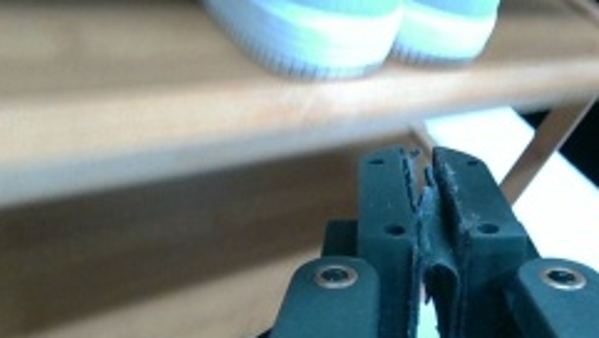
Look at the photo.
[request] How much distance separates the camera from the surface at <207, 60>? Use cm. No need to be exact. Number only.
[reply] 18
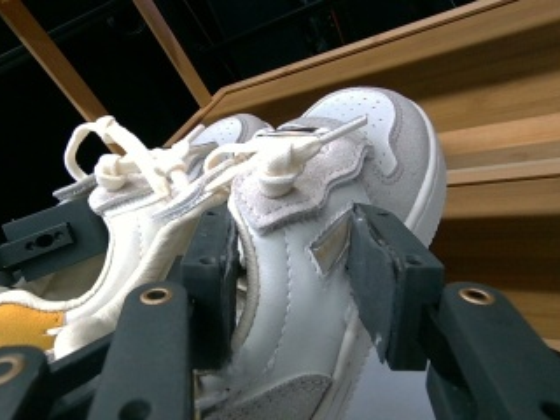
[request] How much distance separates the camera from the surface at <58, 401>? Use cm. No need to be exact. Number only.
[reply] 6
